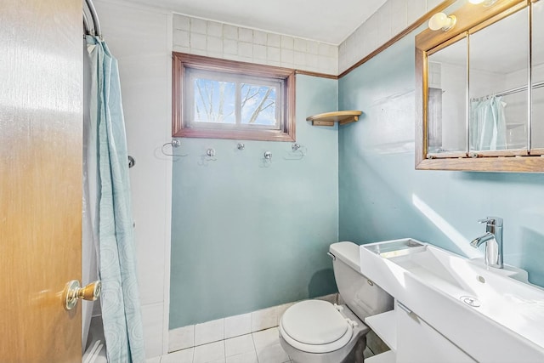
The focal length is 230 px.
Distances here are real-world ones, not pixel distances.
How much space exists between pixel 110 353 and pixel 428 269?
62.4 inches

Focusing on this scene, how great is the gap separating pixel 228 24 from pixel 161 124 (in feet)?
2.93

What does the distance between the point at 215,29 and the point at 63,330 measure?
6.07 feet

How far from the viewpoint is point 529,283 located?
0.86 m

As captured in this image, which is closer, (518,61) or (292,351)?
(518,61)

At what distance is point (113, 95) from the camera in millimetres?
1232

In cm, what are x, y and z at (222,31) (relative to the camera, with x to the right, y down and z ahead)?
(-36, -110, 169)

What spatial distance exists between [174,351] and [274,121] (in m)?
1.88

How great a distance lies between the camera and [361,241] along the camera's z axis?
68.3 inches

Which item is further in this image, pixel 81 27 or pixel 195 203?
pixel 195 203

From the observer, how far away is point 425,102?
3.65 feet

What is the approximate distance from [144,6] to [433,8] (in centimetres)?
172

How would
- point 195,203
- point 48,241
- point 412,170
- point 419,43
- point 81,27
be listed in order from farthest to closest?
1. point 195,203
2. point 412,170
3. point 419,43
4. point 81,27
5. point 48,241

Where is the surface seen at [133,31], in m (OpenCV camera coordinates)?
(-0.91, -0.99, 1.51)

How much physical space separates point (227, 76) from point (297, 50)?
0.61m

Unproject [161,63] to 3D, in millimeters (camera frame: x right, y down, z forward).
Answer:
(-757, -806, 1574)

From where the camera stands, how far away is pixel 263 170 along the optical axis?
181 cm

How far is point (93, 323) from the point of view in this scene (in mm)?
1237

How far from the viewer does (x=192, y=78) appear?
67.7 inches

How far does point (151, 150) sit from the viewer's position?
5.13ft

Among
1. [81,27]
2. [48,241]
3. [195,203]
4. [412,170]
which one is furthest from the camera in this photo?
[195,203]

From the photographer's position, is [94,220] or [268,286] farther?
[268,286]

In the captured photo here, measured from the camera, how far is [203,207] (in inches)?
66.6
